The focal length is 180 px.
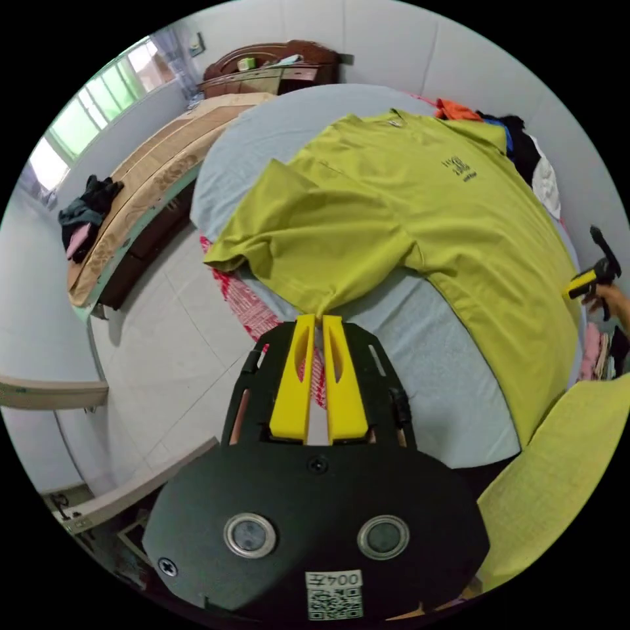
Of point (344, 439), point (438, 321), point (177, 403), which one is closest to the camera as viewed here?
point (344, 439)

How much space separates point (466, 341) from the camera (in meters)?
0.21

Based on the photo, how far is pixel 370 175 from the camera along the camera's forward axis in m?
0.24

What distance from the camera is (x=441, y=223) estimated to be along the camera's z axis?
21.1 centimetres

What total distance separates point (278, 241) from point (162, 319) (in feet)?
4.63

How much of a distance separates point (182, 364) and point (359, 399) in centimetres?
139.1

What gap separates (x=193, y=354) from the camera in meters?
1.06

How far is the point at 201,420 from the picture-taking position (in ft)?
3.30

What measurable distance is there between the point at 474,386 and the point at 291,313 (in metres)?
0.27

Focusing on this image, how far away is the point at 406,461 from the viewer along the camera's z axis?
1.80 inches

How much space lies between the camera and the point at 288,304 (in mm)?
215

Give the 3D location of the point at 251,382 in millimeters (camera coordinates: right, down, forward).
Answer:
(-30, 27, 77)

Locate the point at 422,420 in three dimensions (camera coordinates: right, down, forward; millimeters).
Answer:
(132, 126, 194)

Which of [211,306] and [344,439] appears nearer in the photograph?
[344,439]

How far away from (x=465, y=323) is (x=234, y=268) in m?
0.32

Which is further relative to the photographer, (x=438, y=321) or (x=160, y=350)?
(x=160, y=350)

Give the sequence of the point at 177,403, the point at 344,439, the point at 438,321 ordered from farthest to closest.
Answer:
the point at 177,403 → the point at 438,321 → the point at 344,439

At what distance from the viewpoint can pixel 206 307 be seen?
109.7 cm

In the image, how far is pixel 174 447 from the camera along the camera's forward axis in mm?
951

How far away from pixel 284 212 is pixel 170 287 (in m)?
1.40

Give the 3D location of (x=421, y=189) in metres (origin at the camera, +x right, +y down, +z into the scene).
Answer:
(0.176, -0.227, 0.239)

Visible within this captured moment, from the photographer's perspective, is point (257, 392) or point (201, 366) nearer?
point (257, 392)

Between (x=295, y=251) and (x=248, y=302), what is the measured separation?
85 millimetres
